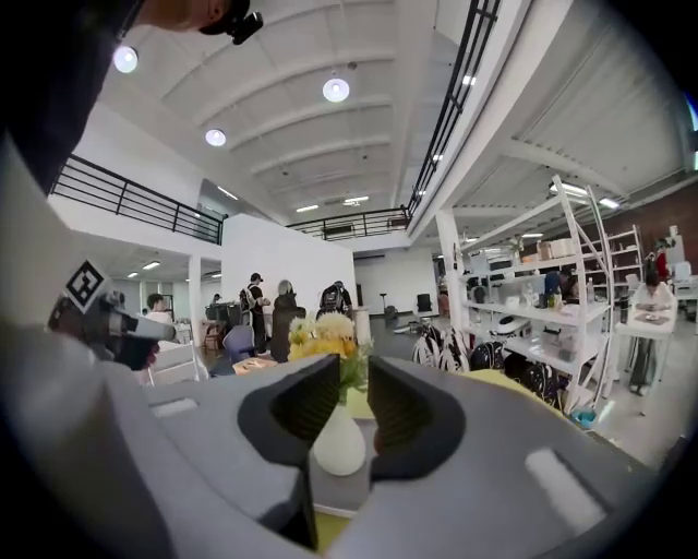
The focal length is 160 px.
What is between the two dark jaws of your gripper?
A white, teardrop-shaped vase is between the jaws.

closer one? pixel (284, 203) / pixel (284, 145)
Should be pixel (284, 145).

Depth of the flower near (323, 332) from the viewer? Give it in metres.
The camera is 0.30 m from the flower near (323, 332).

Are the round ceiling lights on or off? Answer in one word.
On

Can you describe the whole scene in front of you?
I'm in a large, bright indoor space with a high white ceiling, round lights and an upper level with black railings. My gripper is close to a white vase holding yellow and pale flowers. Several people are standing or sitting in the background, and white shelves full of assorted items stand to the right with backpacks nearby.

